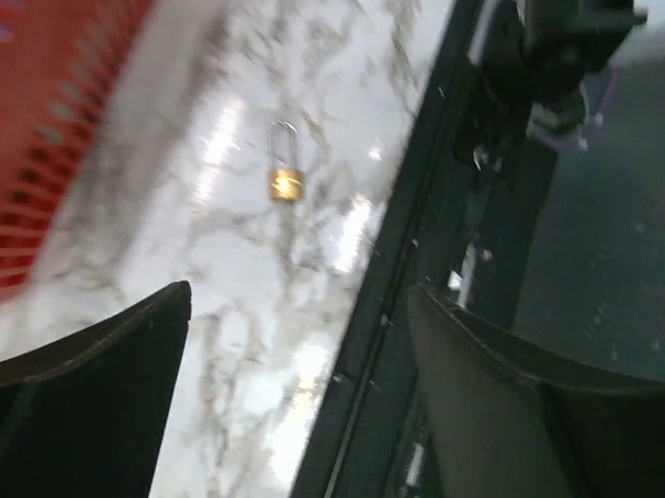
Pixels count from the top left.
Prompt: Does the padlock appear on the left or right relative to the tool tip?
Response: left

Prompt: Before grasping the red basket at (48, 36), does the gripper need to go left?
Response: yes

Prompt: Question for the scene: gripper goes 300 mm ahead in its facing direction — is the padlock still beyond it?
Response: no

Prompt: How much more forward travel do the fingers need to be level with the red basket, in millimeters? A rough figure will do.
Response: 143 mm

